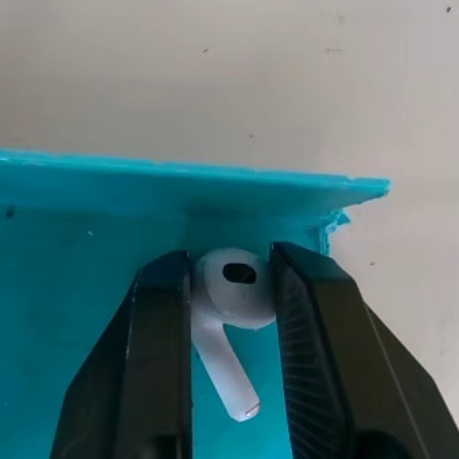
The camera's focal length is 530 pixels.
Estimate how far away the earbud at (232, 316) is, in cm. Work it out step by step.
Real span ≈ 3.2 cm
Edge pixels: (230, 248), (236, 420)
Apparent span = √((236 - 230)² + (420 - 248)²) = 172 px
Distance = focal length × real span / apparent span = 530 × 3.2 / 172 = 9.9 cm
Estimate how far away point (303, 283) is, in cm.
7.7
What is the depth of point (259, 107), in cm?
12.4
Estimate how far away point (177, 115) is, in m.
0.12
